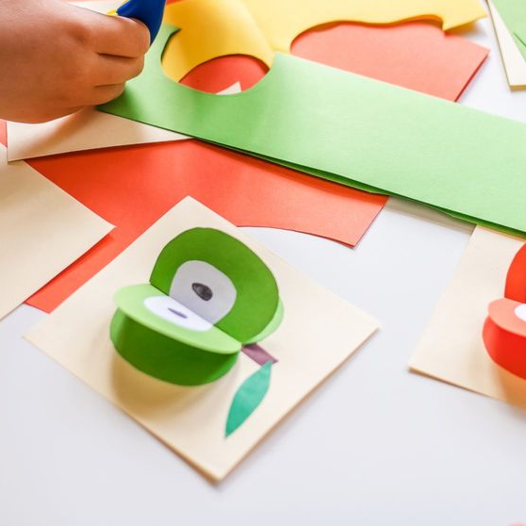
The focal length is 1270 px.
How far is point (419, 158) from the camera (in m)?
0.529
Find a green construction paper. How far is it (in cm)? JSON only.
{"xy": [393, 142], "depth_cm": 53.5}
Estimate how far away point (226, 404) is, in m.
0.460
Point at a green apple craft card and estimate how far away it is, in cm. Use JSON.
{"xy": [202, 336], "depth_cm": 46.5}
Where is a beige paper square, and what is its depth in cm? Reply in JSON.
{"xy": [208, 403], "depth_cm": 46.1}
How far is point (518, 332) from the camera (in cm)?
46.0
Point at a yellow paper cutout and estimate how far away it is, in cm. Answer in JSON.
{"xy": [324, 1], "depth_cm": 59.9}
